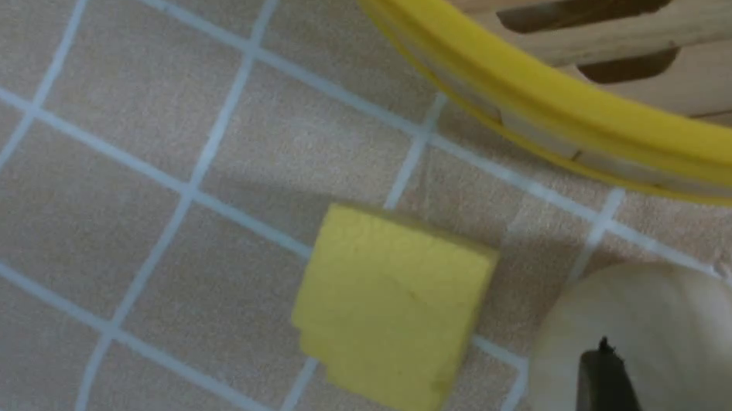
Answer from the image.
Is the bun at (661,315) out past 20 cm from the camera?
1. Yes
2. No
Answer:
2
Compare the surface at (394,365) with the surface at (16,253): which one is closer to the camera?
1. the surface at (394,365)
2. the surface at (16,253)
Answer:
1
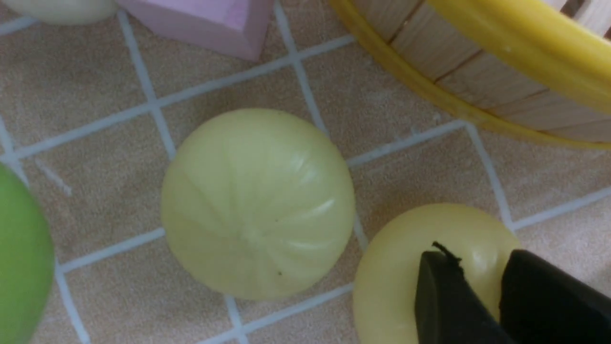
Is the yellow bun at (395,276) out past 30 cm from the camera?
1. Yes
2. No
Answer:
2
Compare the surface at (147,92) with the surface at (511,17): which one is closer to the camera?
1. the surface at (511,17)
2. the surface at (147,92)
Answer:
1
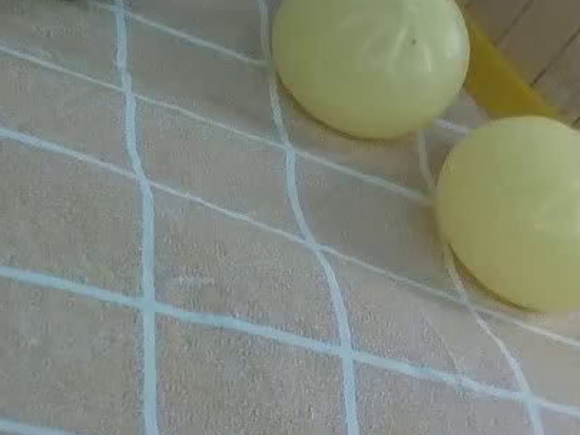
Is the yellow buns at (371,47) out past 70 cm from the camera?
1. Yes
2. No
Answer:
2
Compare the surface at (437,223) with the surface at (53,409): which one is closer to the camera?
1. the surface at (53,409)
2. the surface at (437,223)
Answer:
1
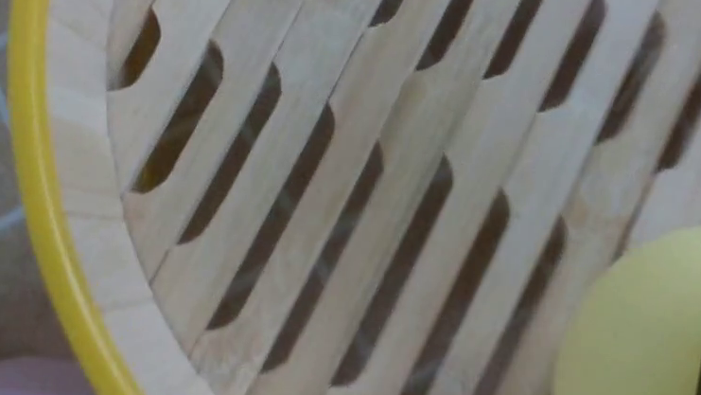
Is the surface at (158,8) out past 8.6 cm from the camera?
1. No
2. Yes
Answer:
2
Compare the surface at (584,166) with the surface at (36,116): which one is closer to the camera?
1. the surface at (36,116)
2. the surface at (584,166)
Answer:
1
